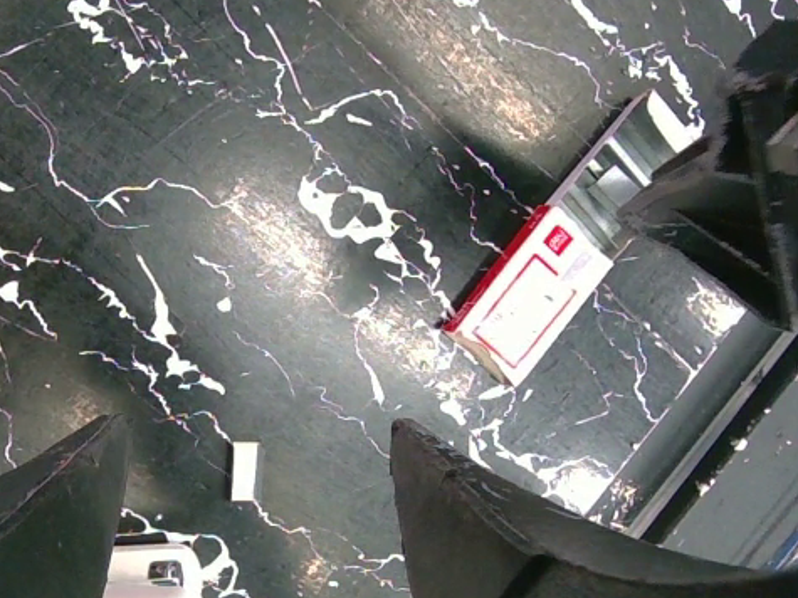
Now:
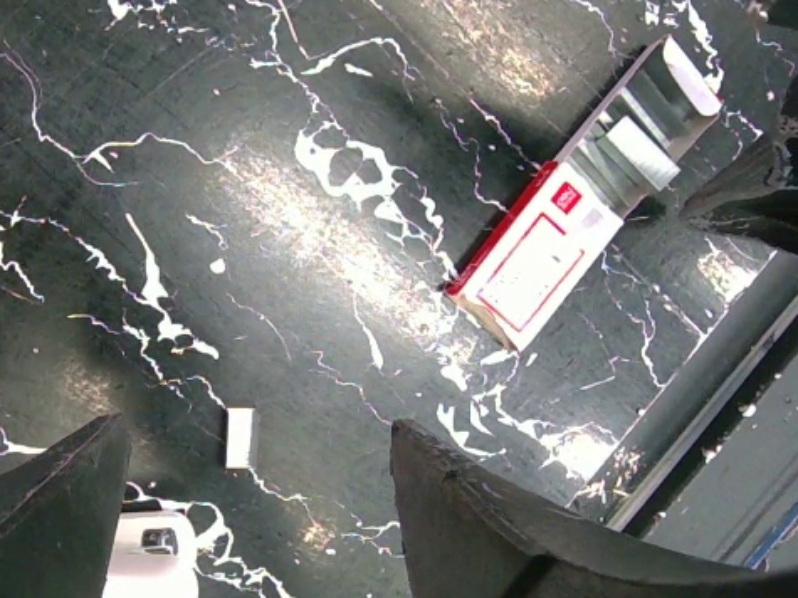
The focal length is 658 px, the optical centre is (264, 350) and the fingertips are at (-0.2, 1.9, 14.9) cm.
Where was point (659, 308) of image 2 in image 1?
[650, 345]
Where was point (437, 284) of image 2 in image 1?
[435, 322]
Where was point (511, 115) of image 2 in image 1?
[504, 162]
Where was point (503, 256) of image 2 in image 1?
[498, 294]
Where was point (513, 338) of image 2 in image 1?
[508, 374]
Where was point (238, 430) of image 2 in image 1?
[243, 464]
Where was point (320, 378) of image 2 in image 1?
[322, 413]
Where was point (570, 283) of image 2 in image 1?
[563, 320]
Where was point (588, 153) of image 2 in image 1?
[579, 198]
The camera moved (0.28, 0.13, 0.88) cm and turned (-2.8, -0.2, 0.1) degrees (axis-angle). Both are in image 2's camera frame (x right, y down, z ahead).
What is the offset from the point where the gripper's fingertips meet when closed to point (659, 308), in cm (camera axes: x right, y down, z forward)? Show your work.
Match in image 1: (650, 345)
Lens distortion: small
Without the rotation = (650, 345) rotated by (2.8, 0.2, -0.1) degrees = (654, 312)
Parallax in x = 654 - 659 = -5 px, too small to triangulate
Estimated depth ~ 29.0 cm
Right of the camera ~ 17.6 cm
Down from the camera ~ -1.9 cm
Offset = (right, down, depth) - fingertips = (17.6, -1.9, 29.0) - (-0.2, 1.9, 14.9) = (17.8, -3.8, 14.1) cm
Between the fingers? no
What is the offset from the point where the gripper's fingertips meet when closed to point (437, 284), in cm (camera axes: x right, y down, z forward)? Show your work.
Match in image 1: (435, 322)
Lens distortion: small
Without the rotation = (435, 322) rotated by (2.8, 0.2, -0.1) degrees = (438, 289)
Parallax in y = 289 - 284 = 5 px, too small to triangulate
Estimated depth ~ 27.0 cm
Right of the camera = (x - centre x) * depth / focal length = (437 - 264) * 27.0 / 658 = 7.1 cm
Down from the camera = (y - centre y) * depth / focal length = (284 - 350) * 27.0 / 658 = -2.7 cm
Offset = (right, down, depth) - fingertips = (7.1, -2.7, 27.0) - (-0.2, 1.9, 14.9) = (7.3, -4.6, 12.1) cm
Between the fingers? no
